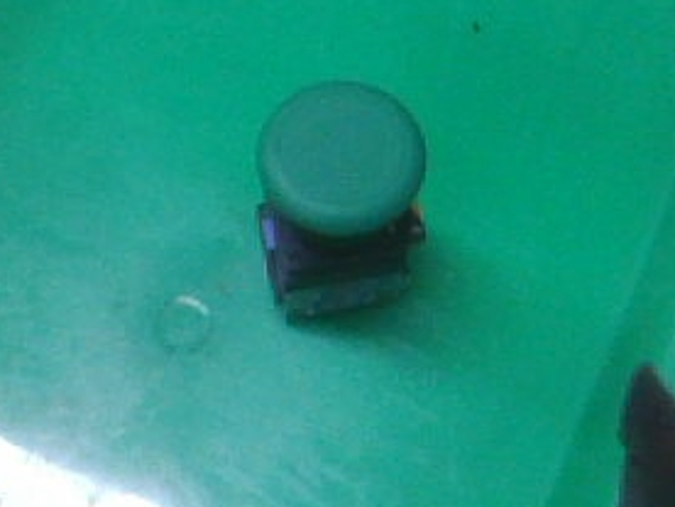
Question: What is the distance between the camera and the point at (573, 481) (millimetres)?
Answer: 314

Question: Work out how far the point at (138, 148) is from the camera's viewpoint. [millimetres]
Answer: 347

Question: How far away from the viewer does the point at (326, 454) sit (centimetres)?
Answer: 31.9

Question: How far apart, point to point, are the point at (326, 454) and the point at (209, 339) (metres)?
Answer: 0.044

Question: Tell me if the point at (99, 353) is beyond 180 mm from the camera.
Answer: Yes.

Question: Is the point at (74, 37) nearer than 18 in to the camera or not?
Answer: Yes.

